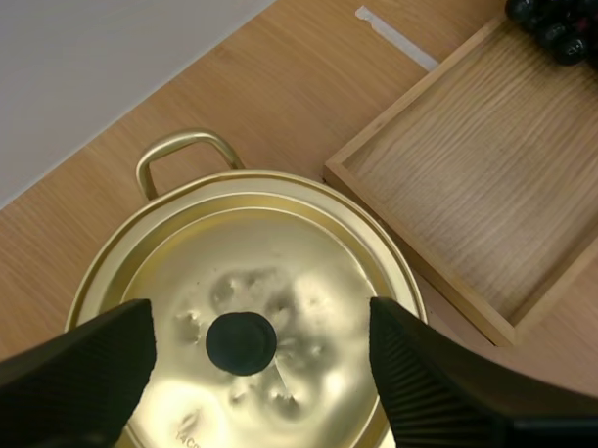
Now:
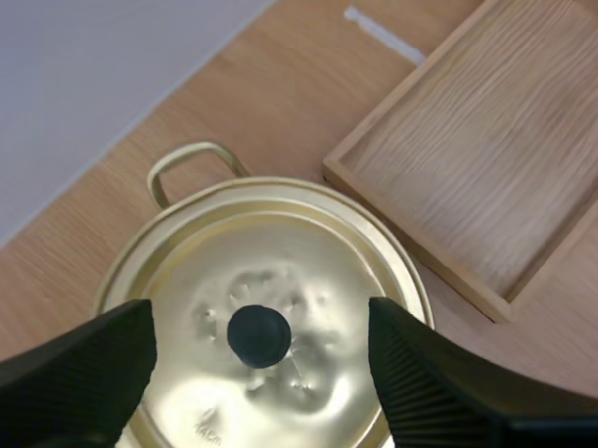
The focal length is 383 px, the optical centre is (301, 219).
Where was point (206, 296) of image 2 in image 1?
[189, 297]
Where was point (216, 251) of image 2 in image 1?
[204, 248]
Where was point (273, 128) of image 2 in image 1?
[274, 125]
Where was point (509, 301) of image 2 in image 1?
[513, 324]
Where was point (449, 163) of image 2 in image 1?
[456, 174]
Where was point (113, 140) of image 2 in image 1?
[103, 124]
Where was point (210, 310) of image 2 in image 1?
[194, 312]
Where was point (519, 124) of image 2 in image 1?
[530, 139]
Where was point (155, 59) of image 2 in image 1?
[155, 44]
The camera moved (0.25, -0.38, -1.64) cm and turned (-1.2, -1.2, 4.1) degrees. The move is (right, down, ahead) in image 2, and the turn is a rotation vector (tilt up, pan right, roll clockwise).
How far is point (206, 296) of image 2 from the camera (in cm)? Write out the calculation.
Same point in image 1: (189, 297)
Lens distortion: small
Corrected for the turn = (189, 297) rotated by (1.2, 1.2, -4.1) degrees = (204, 296)
Disparity in x = 204 − 206 = -2 px, too small to triangulate
Estimated depth ≈ 19.7 cm
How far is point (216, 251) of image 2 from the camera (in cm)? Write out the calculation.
Same point in image 1: (204, 248)
Lens distortion: small
Corrected for the turn = (204, 248) rotated by (1.2, 1.2, -4.1) degrees = (215, 246)
Disparity in y = 246 − 251 = -5 px, too small to triangulate
Estimated depth ≈ 20.5 cm
